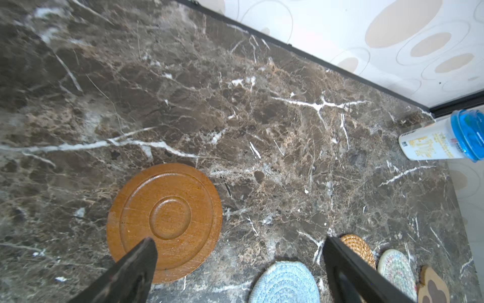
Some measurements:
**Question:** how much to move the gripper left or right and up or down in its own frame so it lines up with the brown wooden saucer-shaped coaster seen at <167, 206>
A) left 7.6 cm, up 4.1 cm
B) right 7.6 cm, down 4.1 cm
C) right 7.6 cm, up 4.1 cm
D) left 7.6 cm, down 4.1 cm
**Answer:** D)

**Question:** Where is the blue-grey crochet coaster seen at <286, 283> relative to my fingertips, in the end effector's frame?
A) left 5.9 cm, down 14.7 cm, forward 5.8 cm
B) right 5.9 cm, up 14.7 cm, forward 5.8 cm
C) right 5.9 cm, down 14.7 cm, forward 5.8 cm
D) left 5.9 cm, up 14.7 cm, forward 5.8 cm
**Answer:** C)

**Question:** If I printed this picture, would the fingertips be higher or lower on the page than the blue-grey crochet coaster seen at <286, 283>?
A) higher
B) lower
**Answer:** A)

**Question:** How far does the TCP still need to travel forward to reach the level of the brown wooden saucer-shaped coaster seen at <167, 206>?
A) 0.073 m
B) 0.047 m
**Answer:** A)

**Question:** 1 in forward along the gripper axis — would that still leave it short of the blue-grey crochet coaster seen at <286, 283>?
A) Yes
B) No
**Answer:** A)

